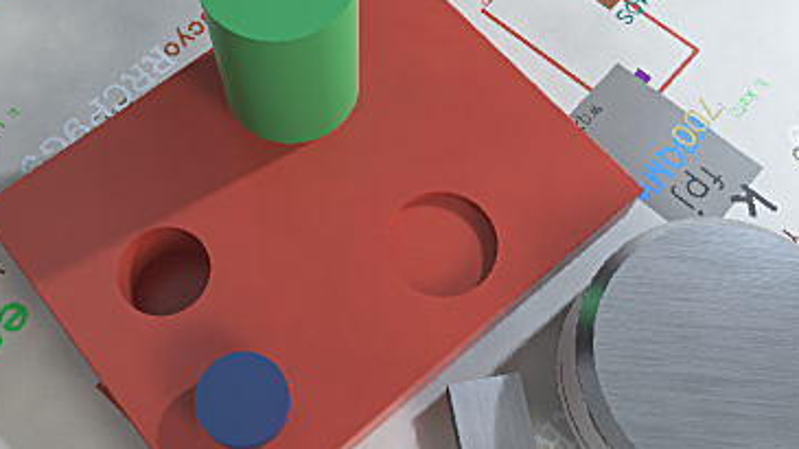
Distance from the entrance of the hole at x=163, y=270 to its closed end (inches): 0.8
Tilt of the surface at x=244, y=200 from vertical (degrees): 90
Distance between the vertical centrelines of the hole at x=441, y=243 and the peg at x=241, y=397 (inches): 2.9
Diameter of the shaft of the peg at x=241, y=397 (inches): 1.0
